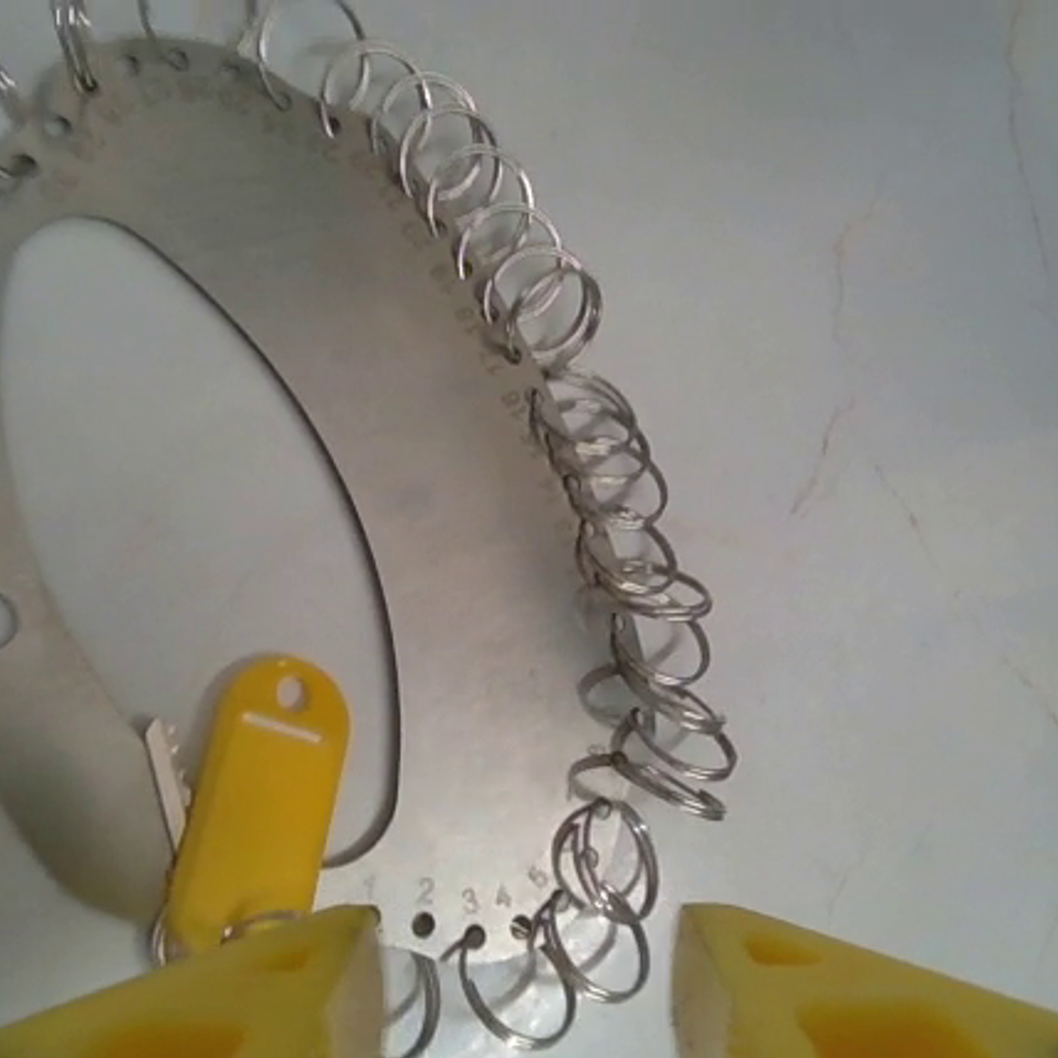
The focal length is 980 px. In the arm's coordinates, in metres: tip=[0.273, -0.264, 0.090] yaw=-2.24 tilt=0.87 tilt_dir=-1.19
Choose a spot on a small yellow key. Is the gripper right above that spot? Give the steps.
Small yellow key: at (250, 854)
Going straight down, the gripper lands at: (292, 922)
Offset right in the image ≈ -0.009 m
Offset up in the image ≈ 0.010 m
Image right, in the arm's axes = (cos(yaw), sin(yaw)) = (cos(-2.24), sin(-2.24)) = (-0.620, -0.784)
Image up, in the arm's axes = (-sin(yaw), cos(yaw)) = (0.784, -0.620)
Move = offset right × image right + offset up × image up = -0.009 × (-0.620, -0.784) + 0.010 × (0.784, -0.620) = (0.013, 0.001) m
New position = tip + move = (0.273, -0.264) + (0.013, 0.001) = (0.286, -0.263) m
Distance to move = √(0.013² + 0.001²) = 0.013 m
Lined up (within 0.02 m)? 0.013 < 0.02, so yes
